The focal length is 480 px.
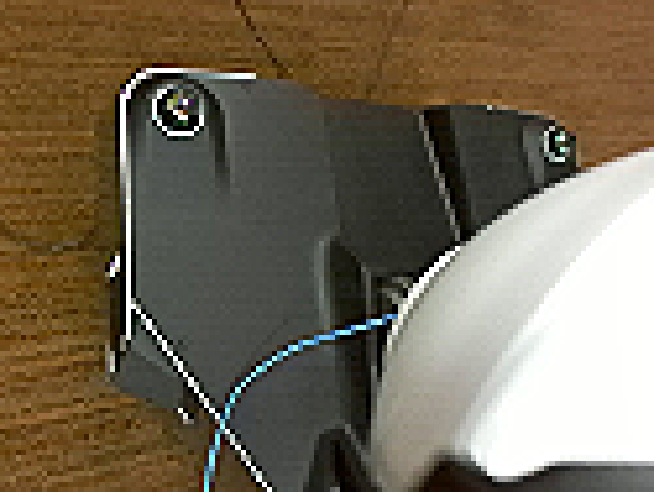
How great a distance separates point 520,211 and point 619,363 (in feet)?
0.245

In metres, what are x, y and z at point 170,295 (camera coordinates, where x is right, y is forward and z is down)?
(-0.145, 0.428, 0.046)

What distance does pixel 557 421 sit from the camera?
121 mm

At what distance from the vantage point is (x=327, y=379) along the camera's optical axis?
461 mm

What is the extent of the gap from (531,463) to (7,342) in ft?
2.253

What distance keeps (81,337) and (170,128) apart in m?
0.343

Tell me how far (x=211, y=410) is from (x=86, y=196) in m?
0.396

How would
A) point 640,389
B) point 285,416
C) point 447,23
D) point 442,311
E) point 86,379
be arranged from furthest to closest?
point 447,23 → point 86,379 → point 285,416 → point 442,311 → point 640,389

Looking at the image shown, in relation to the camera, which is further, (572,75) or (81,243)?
(572,75)

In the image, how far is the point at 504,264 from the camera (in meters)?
0.154

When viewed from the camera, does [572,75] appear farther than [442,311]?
Yes

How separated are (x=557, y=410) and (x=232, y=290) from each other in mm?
362

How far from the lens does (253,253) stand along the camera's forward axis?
47.2cm

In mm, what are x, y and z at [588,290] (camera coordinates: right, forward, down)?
(68, 129, 12)

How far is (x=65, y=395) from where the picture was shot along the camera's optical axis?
62.1 cm

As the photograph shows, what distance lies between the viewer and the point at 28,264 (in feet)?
2.021

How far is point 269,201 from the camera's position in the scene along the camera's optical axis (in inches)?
19.51

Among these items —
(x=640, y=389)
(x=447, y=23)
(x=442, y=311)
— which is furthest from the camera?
(x=447, y=23)

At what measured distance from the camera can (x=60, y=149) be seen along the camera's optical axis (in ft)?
2.128

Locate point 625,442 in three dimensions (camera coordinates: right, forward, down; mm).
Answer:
(70, 118, 47)

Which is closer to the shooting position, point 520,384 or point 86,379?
point 520,384

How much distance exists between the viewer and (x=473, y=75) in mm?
979

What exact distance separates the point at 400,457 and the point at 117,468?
615mm
